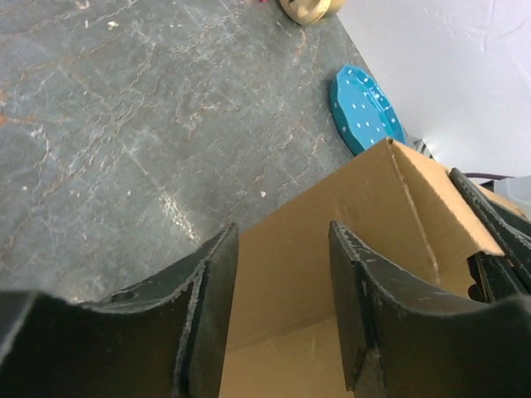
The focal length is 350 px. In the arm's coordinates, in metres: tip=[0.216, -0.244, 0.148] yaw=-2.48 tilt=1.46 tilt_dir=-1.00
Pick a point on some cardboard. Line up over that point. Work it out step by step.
Cardboard: at (396, 197)
Going straight down, the gripper lands at: (149, 293)
Error right in the image ≈ 0.027 m
Error up in the image ≈ 0.010 m
Image right, in the arm's axes = (cos(yaw), sin(yaw)) = (cos(-2.48), sin(-2.48)) = (-0.789, -0.614)
Image up, in the arm's axes = (-sin(yaw), cos(yaw)) = (0.614, -0.789)
Move = error right × image right + error up × image up = 0.027 × (-0.789, -0.614) + 0.010 × (0.614, -0.789) = (-0.015, -0.024) m
New position = tip + move = (0.216, -0.244) + (-0.015, -0.024) = (0.201, -0.268) m
Distance to move = √((-0.015)² + (-0.024)²) = 0.028 m
Lined up before moving (within 0.02 m)? 0.028 ≥ 0.02, so no
